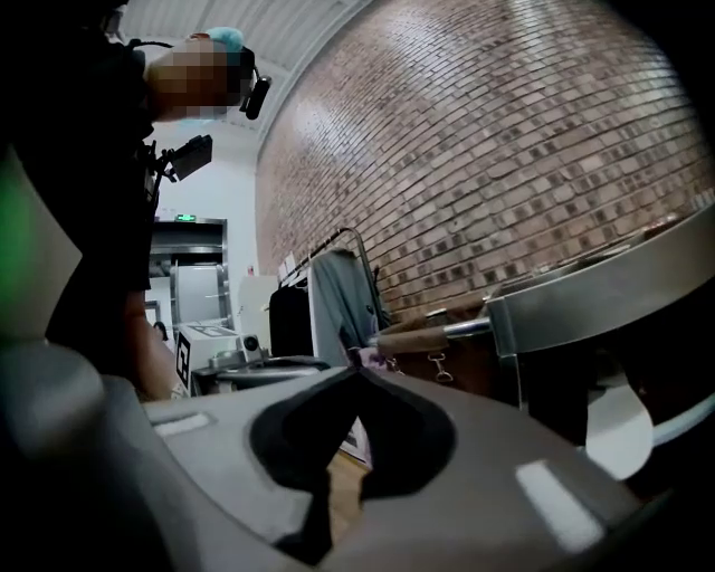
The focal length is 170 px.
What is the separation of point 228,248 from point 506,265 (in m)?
3.44

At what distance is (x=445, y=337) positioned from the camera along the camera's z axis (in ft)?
0.82

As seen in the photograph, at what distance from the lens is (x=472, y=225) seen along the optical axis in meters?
0.57

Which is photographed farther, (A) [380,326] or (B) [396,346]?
(A) [380,326]

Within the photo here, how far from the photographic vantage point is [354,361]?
538 millimetres

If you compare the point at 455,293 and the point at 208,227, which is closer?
the point at 455,293

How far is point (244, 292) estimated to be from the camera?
1.73m

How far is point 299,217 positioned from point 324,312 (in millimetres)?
1340

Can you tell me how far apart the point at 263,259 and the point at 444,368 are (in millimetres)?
2841

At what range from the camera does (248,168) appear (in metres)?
2.94

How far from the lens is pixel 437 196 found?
65.9cm

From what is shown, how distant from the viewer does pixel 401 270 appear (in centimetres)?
81.5

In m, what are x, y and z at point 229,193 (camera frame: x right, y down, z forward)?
(-2.540, -1.768, 2.603)

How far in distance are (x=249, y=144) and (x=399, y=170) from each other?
15.272 feet

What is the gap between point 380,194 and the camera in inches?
34.26

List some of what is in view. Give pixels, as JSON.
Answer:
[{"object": "slipper", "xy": [622, 430]}]

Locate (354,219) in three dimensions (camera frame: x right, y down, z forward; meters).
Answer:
(-0.029, -0.404, 1.018)
